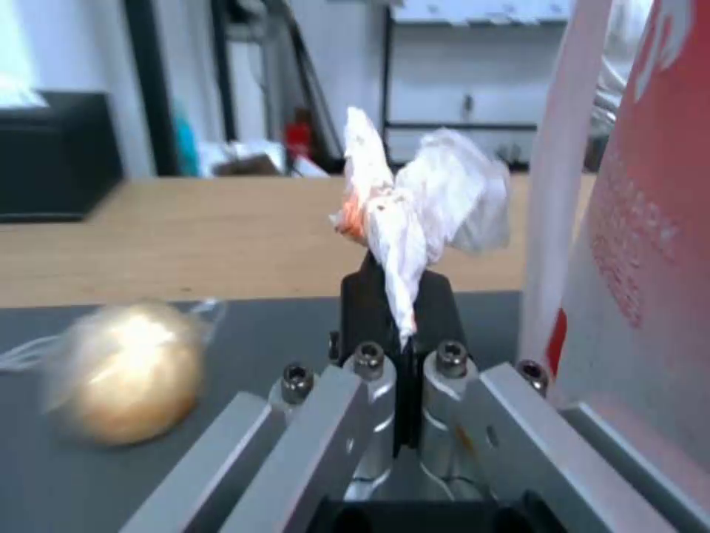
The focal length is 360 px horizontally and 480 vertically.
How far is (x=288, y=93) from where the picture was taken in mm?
2527

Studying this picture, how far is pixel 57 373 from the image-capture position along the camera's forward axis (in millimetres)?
272

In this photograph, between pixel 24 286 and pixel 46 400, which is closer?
pixel 46 400

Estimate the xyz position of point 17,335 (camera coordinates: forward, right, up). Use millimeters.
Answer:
(298, -285, -45)

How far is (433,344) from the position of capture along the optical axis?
106 millimetres

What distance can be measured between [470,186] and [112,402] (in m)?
0.217

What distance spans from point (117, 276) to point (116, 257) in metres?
0.033

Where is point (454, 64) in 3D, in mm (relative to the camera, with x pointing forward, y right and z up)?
(2583, 702, 1080)

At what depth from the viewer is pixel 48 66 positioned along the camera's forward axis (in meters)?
0.508

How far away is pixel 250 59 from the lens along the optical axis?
1473mm

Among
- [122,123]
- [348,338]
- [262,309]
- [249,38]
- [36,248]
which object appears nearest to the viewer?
[348,338]

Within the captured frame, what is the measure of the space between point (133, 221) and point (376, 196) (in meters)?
0.426

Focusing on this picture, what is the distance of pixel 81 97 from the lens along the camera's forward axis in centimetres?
46.6

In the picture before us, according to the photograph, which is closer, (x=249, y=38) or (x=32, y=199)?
(x=32, y=199)

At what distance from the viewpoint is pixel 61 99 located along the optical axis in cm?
45.2

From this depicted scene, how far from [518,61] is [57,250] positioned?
2909 millimetres

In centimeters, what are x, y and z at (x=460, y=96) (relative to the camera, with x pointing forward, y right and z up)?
(268.4, 77.3, 93.9)

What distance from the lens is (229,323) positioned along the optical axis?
0.314 meters

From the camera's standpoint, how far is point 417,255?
11.6cm

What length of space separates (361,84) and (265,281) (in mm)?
2462

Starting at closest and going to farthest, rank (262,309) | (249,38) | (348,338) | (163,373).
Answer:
(348,338)
(163,373)
(262,309)
(249,38)

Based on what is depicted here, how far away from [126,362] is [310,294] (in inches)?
6.56

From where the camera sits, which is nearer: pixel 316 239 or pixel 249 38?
pixel 316 239
